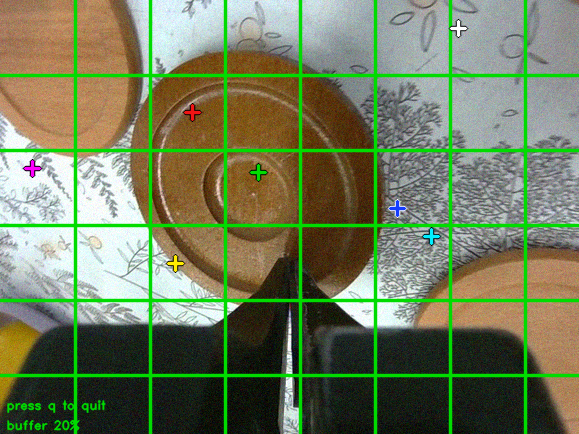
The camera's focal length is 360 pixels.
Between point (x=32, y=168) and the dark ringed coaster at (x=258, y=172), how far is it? roughly 136 mm
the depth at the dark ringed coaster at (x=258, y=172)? roughly 142 mm
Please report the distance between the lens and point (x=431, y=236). roughly 136 mm
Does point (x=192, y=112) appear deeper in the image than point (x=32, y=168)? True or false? false
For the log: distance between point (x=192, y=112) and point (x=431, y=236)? roughly 103 mm
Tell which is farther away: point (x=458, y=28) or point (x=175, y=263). point (x=175, y=263)
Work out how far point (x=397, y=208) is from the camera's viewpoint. roughly 136 mm
